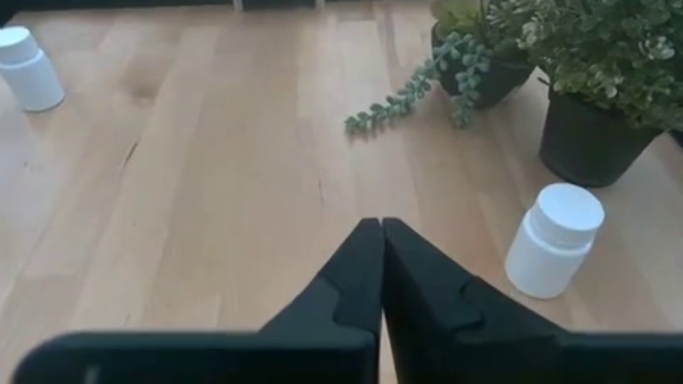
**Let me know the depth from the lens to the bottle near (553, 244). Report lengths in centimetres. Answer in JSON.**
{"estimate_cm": 26.0}

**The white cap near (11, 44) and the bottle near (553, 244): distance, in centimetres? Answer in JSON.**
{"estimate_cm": 45.8}

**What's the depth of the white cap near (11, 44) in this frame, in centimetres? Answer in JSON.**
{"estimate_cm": 39.7}

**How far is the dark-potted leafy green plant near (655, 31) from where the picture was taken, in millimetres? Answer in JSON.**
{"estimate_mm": 235}

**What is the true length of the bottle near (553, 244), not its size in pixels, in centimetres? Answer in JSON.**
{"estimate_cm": 7.7}

